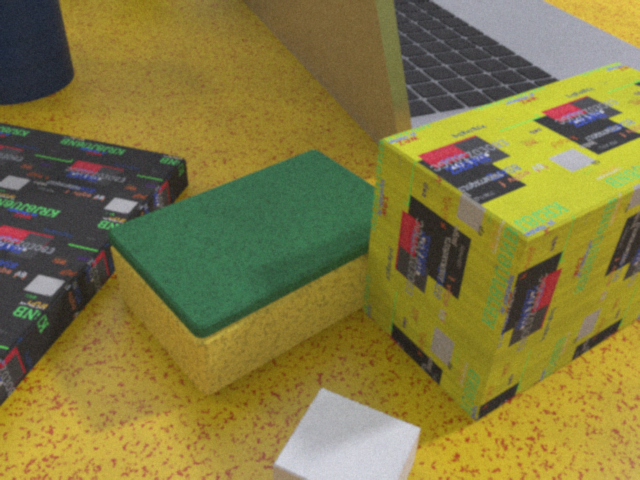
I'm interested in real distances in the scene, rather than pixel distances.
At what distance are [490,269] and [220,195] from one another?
0.116 metres

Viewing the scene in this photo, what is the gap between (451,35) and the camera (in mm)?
460

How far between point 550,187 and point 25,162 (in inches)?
9.33

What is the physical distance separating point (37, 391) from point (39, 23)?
0.240 metres

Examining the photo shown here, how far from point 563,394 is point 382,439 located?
0.253 feet

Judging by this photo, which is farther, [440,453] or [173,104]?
[173,104]

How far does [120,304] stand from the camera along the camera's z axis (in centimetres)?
25.6

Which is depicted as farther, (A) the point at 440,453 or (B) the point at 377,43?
(B) the point at 377,43

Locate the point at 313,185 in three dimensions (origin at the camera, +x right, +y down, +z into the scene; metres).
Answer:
(-0.003, -0.022, 0.265)

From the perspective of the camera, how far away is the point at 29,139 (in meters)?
0.323

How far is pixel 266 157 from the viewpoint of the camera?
13.66 inches

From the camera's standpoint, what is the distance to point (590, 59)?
17.14 inches

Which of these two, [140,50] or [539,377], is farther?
[140,50]

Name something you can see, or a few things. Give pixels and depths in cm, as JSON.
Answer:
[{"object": "sponge", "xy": [248, 265], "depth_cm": 22.4}]

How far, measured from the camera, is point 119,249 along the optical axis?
233 mm

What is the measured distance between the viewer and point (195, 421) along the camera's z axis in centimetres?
21.4

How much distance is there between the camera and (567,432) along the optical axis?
0.215 m

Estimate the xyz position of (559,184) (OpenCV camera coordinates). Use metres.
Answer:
(0.070, -0.016, 0.191)
